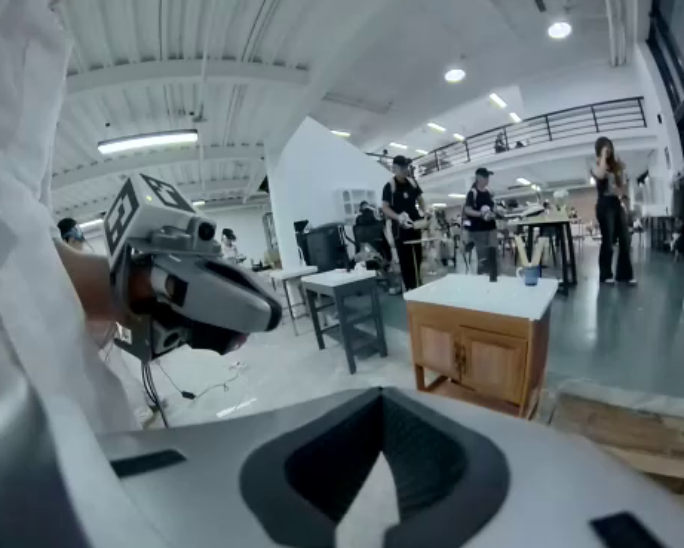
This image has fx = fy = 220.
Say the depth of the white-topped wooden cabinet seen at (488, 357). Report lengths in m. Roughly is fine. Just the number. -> 0.70
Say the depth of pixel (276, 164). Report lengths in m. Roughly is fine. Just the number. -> 3.35
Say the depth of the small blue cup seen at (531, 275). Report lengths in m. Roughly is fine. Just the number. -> 0.73
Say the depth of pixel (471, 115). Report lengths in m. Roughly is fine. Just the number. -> 6.21
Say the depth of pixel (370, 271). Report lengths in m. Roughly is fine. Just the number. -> 1.87
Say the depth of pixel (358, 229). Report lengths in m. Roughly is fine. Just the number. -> 3.40
